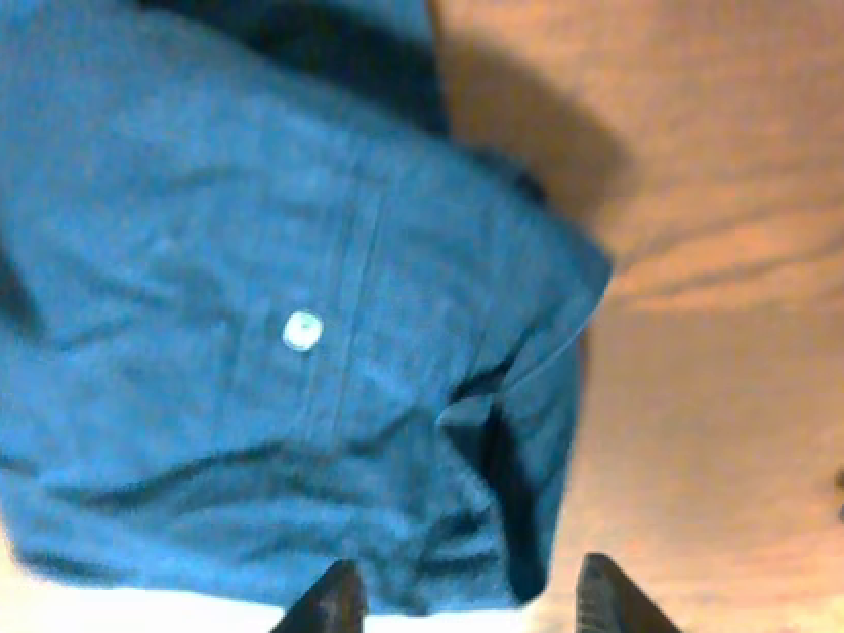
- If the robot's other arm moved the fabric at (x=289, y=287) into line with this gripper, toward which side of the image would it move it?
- right
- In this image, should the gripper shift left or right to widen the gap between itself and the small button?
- right
